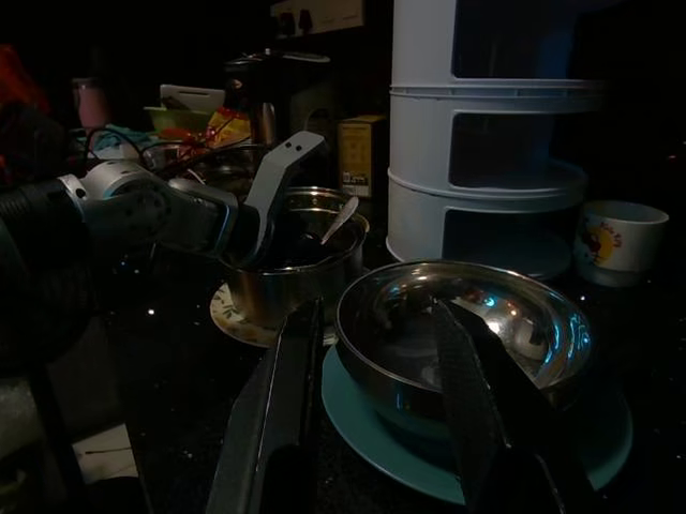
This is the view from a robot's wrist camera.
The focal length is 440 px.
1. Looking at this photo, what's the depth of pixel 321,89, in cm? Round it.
Pixel 321,89 sits about 74 cm away.
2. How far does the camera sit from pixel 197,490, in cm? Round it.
27 cm.
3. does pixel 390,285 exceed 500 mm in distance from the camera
no
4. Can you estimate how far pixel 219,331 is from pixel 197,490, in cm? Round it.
Close to 18 cm.
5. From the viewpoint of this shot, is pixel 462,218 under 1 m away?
yes
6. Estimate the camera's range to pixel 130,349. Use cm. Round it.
Close to 41 cm.
